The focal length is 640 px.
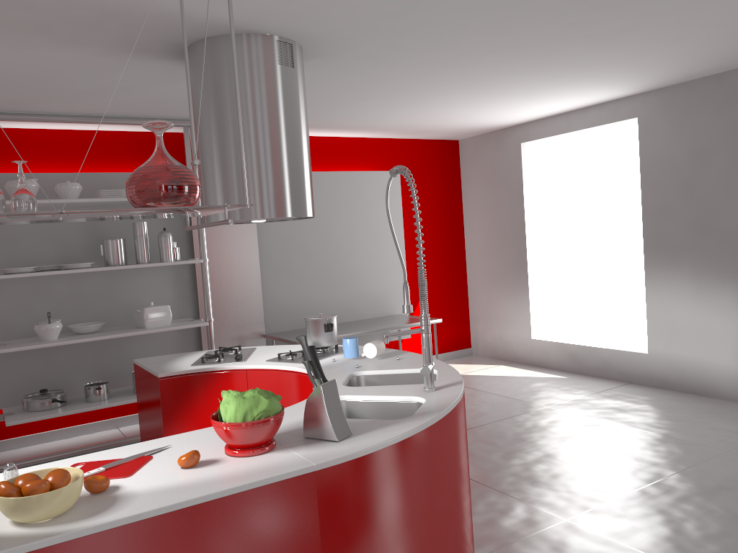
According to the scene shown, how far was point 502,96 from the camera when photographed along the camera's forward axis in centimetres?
530

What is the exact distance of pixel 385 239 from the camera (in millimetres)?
6736

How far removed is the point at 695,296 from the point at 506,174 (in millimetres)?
2458

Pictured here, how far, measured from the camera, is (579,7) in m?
3.24

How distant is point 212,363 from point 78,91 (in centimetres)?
210

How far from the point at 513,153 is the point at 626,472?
3.96 m

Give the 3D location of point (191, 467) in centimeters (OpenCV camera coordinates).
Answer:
(-52, 56, 187)

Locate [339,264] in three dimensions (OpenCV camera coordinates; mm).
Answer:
(-295, -120, 6449)

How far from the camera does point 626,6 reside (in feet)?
10.8

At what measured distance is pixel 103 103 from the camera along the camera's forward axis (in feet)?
14.9

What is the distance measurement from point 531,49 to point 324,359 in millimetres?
2285

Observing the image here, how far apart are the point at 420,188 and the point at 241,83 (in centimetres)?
425

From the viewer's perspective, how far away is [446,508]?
2.26m

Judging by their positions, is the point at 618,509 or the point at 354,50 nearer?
the point at 618,509

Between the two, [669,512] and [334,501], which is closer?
[334,501]

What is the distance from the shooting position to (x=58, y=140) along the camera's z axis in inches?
211

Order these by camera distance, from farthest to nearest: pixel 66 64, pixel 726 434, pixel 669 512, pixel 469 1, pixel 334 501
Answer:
pixel 726 434 → pixel 66 64 → pixel 669 512 → pixel 469 1 → pixel 334 501

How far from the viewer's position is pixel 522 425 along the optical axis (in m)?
4.89

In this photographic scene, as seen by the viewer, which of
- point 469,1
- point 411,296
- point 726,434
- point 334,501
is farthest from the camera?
point 411,296

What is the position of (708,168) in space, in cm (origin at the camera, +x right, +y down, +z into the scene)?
(272, -87, 511)

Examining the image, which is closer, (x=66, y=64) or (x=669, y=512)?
(x=669, y=512)

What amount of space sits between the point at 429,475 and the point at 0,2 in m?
2.57

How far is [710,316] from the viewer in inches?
205
